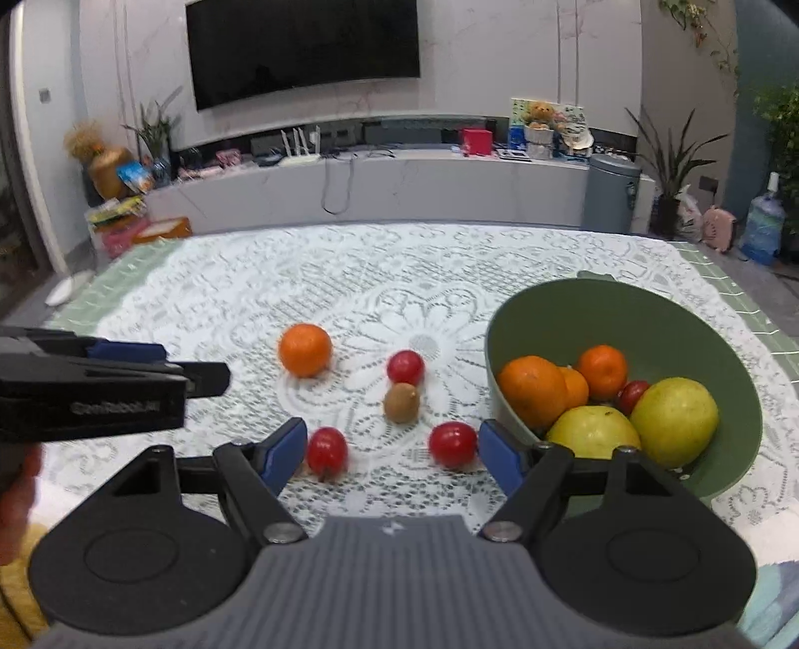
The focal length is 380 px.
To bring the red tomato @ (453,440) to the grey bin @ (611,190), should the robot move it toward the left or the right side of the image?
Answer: right
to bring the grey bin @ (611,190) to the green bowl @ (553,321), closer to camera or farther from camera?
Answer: closer
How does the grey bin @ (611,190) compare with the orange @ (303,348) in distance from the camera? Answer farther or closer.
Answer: farther
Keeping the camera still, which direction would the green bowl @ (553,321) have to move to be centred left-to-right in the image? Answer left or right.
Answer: left
